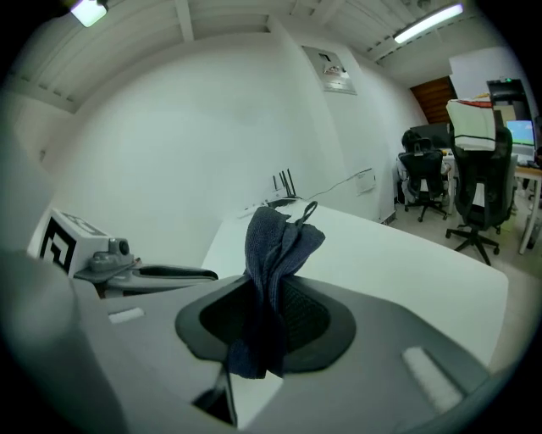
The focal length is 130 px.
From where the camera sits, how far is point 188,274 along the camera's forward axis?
129mm

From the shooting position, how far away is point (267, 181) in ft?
3.365

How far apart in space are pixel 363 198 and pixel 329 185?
38.7 centimetres

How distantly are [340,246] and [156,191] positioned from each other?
119.7cm

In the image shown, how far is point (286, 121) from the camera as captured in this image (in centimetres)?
96.0

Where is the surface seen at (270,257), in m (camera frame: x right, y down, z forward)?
(0.002, 0.035, 0.099)

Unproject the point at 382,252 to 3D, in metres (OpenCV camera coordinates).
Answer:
(0.259, 0.089, 0.228)

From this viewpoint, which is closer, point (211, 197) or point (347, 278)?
point (347, 278)

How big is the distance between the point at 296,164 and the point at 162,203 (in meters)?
1.151

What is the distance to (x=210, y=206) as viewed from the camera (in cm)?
94.3

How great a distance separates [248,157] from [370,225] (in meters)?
0.908

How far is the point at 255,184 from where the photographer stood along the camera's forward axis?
3.298 feet

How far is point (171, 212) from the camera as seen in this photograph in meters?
0.866

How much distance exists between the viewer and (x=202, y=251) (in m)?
0.985

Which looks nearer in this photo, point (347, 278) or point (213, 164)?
point (347, 278)

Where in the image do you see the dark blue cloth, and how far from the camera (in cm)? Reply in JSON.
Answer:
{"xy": [275, 242], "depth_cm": 10.4}

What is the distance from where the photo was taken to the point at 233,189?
96.7cm

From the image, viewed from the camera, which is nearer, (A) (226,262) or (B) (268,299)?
(B) (268,299)
